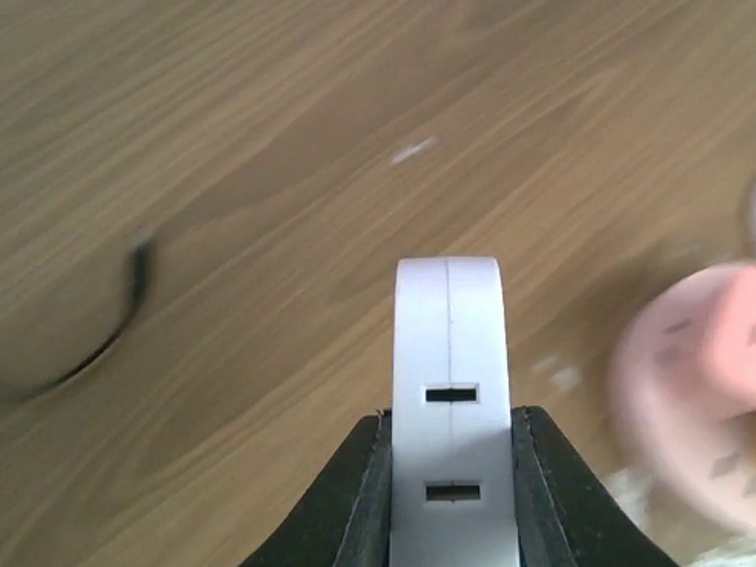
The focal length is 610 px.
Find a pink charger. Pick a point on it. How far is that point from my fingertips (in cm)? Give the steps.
Where the fingertips would meet: at (455, 450), depth ≈ 9.5 cm
Pink charger: at (718, 351), depth ≈ 18.3 cm
Forward = object depth - fingertip depth = 18.3 - 9.5 = 8.8 cm
Right of the fingertips ≈ 8.1 cm
Down from the fingertips ≈ 0.1 cm
Straight-line distance = √(forward² + right² + down²) = √(8.8² + 8.1² + 0.1²) = 12.0 cm
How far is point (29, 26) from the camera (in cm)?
29.7
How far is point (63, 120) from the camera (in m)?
0.279
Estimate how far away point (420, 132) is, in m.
0.287
